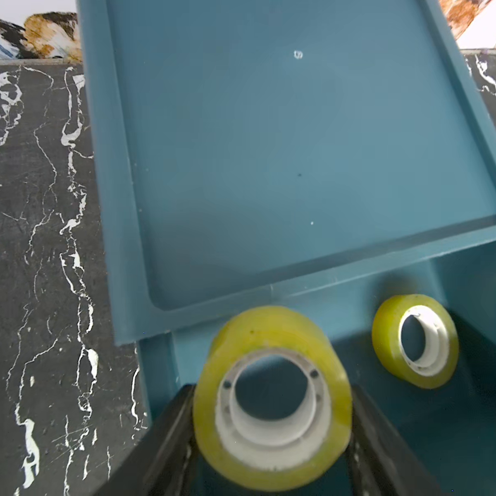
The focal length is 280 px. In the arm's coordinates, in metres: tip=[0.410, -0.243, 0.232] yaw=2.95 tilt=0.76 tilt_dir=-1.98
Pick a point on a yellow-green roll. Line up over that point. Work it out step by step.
Yellow-green roll: pixel (271, 325)
Where the gripper would land: (233, 348)
Offset right in the image ≈ -0.005 m, ignoring height (the point only appears right of the landing spot because of the viewpoint)
Offset up in the image ≈ 0.024 m
Image right, in the arm's axes = (cos(yaw), sin(yaw)) = (cos(2.95), sin(2.95)) = (-0.982, 0.190)
Image up, in the arm's axes = (-sin(yaw), cos(yaw)) = (-0.190, -0.982)
Move = offset right × image right + offset up × image up = -0.005 × (-0.982, 0.190) + 0.024 × (-0.190, -0.982) = (0.000, -0.025) m
Goal = tip + move = (0.410, -0.243) + (0.000, -0.025) = (0.410, -0.268) m
Distance to move = √(0.000² + (-0.025)²) = 0.025 m
Lined up to begin with (within 0.02 m)? 0.025 ≥ 0.02, so no
